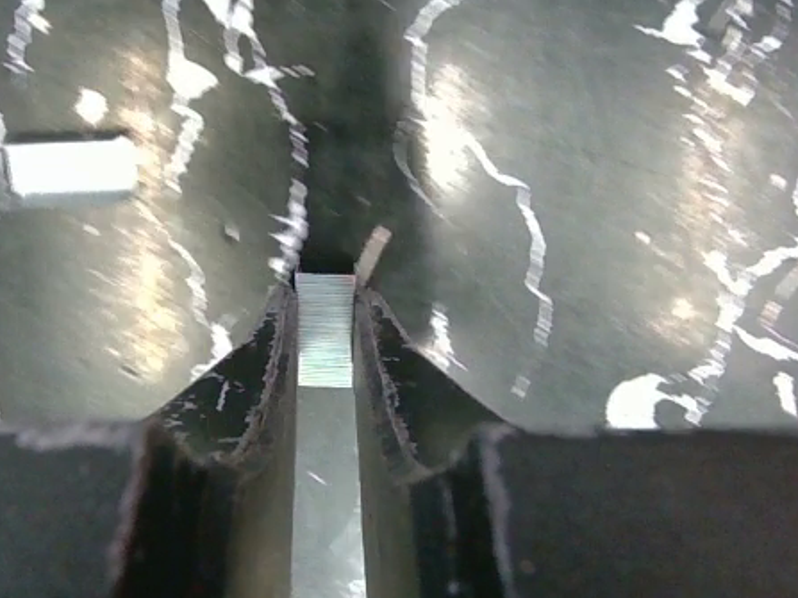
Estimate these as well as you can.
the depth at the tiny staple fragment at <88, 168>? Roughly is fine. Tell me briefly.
0.14 m.
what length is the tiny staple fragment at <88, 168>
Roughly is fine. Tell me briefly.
0.03 m, roughly.
